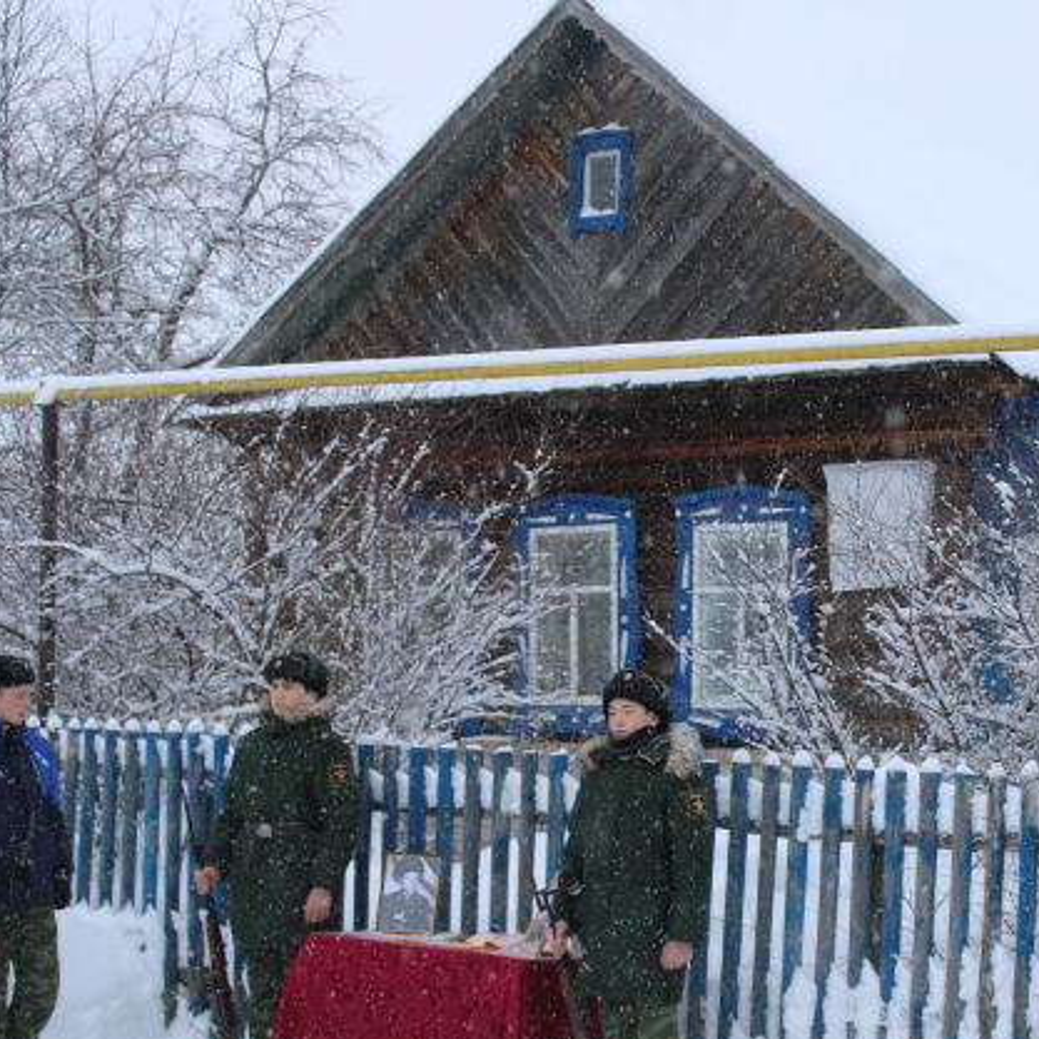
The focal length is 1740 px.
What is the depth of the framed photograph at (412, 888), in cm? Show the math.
Endpoints: (408, 853), (408, 935)
Physical size ≈ 32.1 cm
Apparent size = 935 − 853 = 82 px
Distance from the camera = focal length × physical size ÷ apparent size = 1740 × 32.1 ÷ 82 = 681.1 cm
